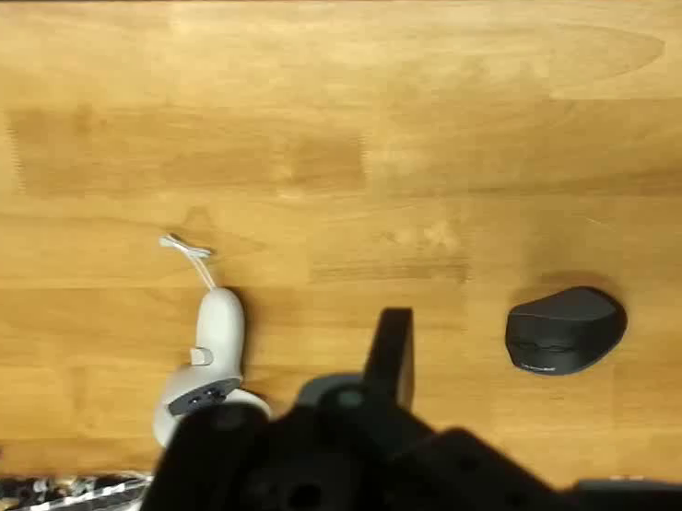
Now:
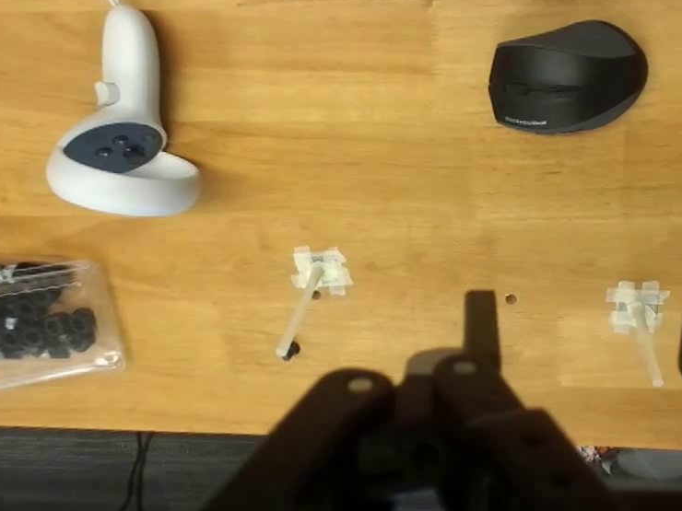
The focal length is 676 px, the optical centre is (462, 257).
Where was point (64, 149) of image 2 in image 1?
[168, 406]
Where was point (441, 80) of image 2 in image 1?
[470, 334]
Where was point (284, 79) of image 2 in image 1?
[343, 334]
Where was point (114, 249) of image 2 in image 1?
hidden
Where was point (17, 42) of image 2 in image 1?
[120, 309]
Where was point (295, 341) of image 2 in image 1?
out of view
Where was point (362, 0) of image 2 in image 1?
[409, 279]
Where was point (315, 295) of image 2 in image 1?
hidden
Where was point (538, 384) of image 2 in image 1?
out of view
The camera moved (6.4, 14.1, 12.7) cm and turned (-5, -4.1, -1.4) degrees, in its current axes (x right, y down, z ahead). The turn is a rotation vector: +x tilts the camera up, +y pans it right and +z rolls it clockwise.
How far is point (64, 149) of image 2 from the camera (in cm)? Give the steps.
Match in image 1: (168, 406)
Lens distortion: small
Corrected for the turn = (168, 406) rotated by (5, 4.1, 1.4) degrees = (225, 336)
Shift in y = 336 - 149 = 187 px
Pixels from centre = 336 - 257 = 79 px
Depth = (focal length * move down - pixels from centre * move ahead) / shift = (676 * 14.1 - 79 * 12.7) / 187 = (9531.6 - 1003.3) / 187 = 8528.3 / 187 = 45.6 cm
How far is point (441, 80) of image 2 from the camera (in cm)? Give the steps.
Match in image 1: (470, 334)
Lens distortion: small
Corrected for the turn = (470, 334) rotated by (5, 4.1, 1.4) degrees = (517, 276)
Shift in y = 276 - 80 = 196 px
Pixels from centre = 276 - 257 = 19 px
Depth = (focal length * move down - pixels from centre * move ahead) / shift = (676 * 14.1 - 19 * 12.7) / 196 = (9531.6 - 241.3) / 196 = 9290.3 / 196 = 47.4 cm
